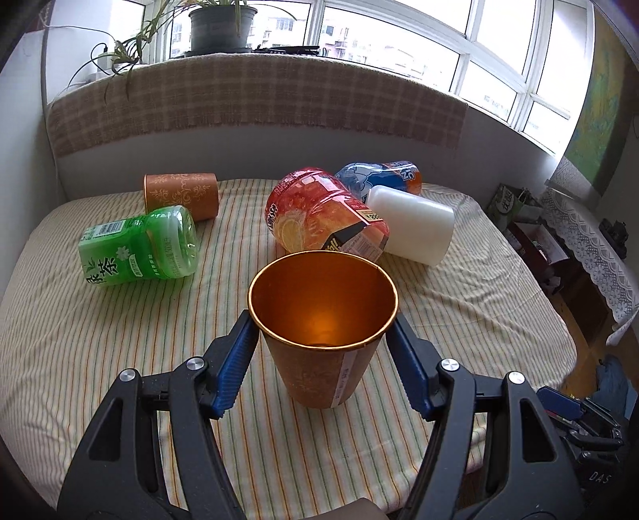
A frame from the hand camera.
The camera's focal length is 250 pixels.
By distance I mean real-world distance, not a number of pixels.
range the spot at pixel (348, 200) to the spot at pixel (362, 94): 31.2 cm
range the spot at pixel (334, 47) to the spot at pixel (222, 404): 130.4 cm
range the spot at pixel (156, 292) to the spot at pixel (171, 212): 7.8 cm
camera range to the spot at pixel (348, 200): 20.1 cm
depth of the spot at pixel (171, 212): 17.8 cm
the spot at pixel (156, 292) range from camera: 19.2 cm
